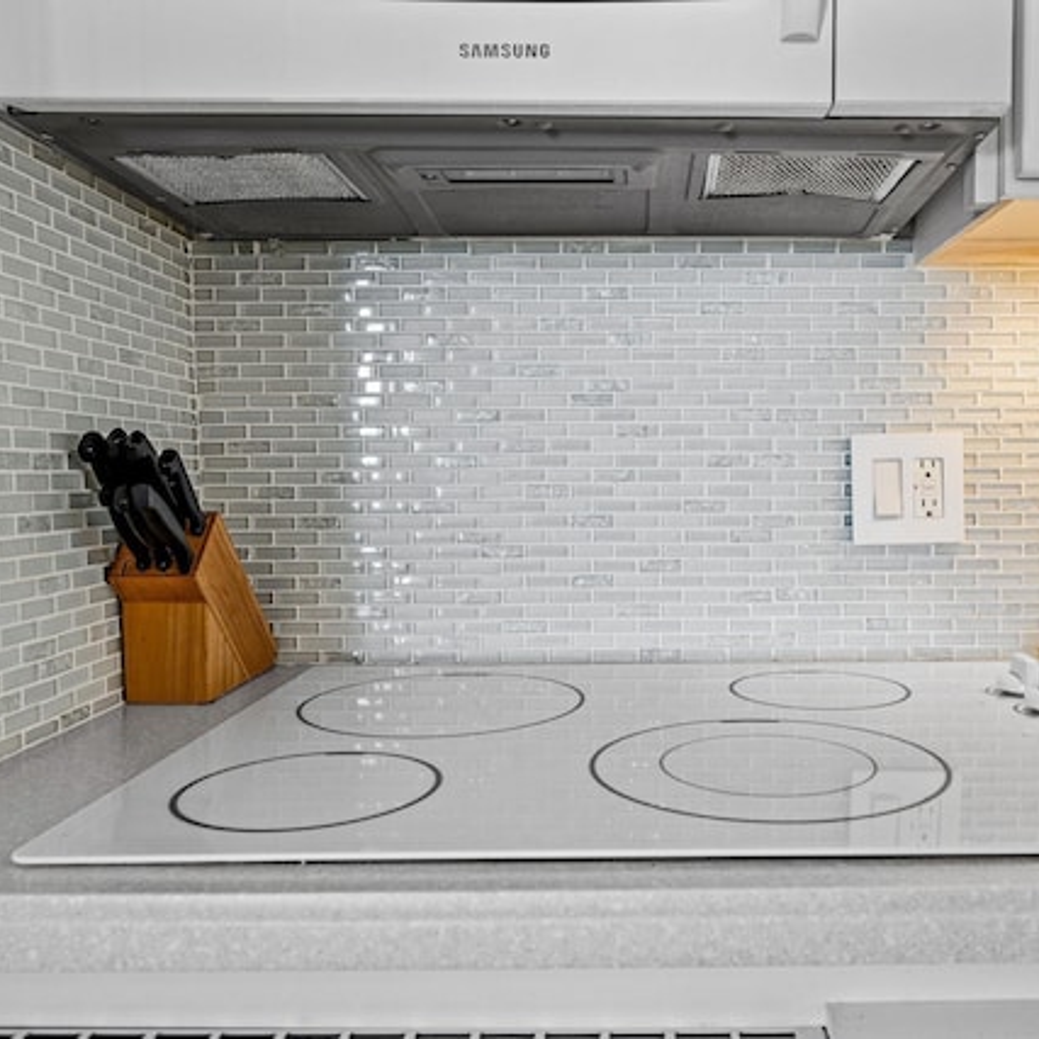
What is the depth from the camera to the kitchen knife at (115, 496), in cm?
100.0
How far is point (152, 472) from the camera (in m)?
1.007
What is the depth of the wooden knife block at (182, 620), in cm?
111.0
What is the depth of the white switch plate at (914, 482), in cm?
126.5
